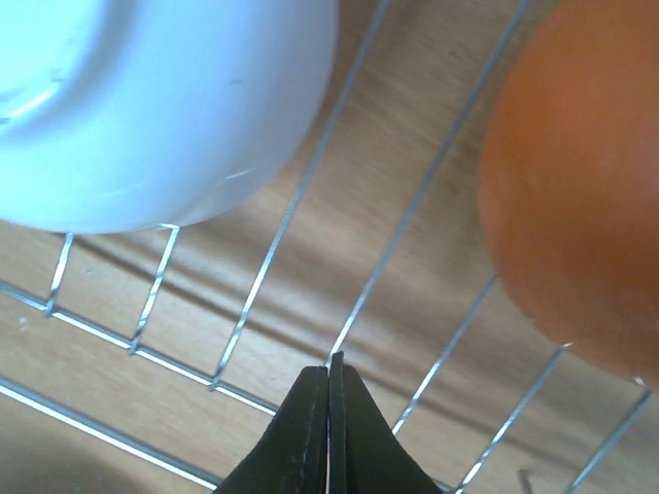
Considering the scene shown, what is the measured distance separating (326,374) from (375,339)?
0.229ft

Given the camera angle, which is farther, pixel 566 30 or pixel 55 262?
pixel 55 262

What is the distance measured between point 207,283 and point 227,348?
0.090 ft

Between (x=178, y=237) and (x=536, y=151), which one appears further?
(x=178, y=237)

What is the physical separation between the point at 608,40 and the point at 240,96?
6.8 centimetres

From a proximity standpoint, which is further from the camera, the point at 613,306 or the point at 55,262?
the point at 55,262

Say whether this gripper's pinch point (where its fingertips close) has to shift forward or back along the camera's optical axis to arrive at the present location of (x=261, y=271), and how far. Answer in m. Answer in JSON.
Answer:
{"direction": "forward", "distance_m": 0.054}

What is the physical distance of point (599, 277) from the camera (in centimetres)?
7.8

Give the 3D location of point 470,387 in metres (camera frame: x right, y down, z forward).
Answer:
(0.055, 0.055, 0.154)

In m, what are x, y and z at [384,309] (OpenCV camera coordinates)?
(0.021, 0.024, 0.149)

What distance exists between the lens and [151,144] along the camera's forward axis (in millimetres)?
73

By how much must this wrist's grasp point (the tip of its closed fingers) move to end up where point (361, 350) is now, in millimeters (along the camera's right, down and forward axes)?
(13, 7, 59)

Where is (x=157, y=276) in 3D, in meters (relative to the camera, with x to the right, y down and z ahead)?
(-0.064, 0.012, 0.153)

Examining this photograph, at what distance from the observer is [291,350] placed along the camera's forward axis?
0.157 metres

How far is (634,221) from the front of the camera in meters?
0.069

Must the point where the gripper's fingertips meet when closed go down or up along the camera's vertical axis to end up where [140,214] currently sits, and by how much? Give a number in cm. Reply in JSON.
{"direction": "up", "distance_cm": 4.0}

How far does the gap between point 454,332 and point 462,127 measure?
0.073 m

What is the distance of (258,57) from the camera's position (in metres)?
0.075

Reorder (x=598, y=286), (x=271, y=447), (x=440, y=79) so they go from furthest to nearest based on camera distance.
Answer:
(x=440, y=79)
(x=598, y=286)
(x=271, y=447)

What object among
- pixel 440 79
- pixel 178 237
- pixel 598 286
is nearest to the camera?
pixel 598 286

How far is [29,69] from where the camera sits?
0.060m

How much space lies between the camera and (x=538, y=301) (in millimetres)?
96

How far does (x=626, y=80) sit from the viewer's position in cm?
6.8

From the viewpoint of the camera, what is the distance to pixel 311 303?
0.496 feet

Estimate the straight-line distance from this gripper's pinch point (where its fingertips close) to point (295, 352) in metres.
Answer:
0.064

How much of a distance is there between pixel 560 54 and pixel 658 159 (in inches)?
1.18
